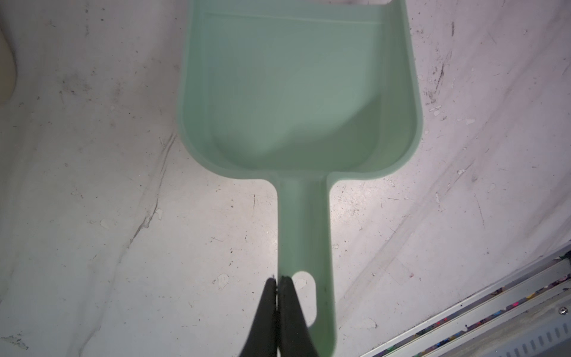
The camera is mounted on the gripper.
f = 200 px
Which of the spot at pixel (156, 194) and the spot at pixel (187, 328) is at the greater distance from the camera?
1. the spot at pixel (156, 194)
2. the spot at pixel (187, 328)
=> 2
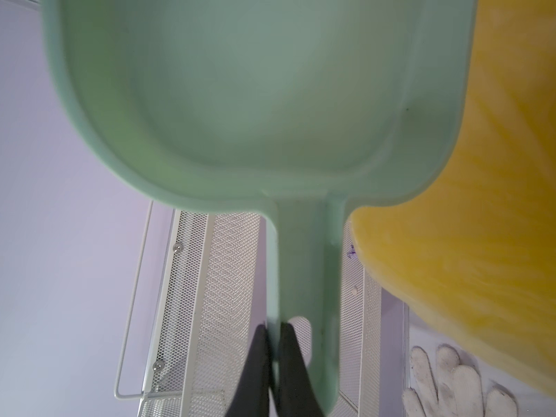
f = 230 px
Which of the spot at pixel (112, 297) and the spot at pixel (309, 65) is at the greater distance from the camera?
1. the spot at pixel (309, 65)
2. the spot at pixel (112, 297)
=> 2
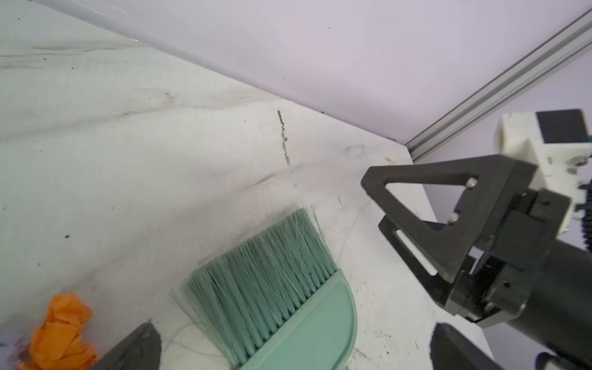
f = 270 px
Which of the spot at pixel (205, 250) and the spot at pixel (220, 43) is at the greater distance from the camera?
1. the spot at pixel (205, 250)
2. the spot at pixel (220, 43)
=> 2
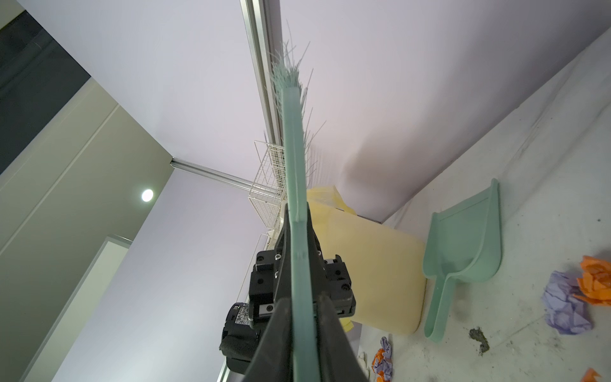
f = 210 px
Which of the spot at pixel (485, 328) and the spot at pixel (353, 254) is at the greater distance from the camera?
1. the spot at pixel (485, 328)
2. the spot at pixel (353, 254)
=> 2
